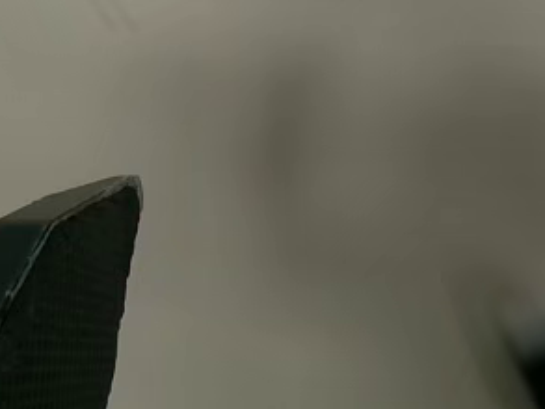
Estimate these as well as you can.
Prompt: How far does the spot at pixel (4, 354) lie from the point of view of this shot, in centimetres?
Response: about 6.5 centimetres

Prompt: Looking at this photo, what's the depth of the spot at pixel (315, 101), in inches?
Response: about 6.5 inches

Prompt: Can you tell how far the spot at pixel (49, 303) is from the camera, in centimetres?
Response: about 7.3 centimetres

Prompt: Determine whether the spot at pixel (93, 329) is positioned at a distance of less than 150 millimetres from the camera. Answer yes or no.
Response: yes

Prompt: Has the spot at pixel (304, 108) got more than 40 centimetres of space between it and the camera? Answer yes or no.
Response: no

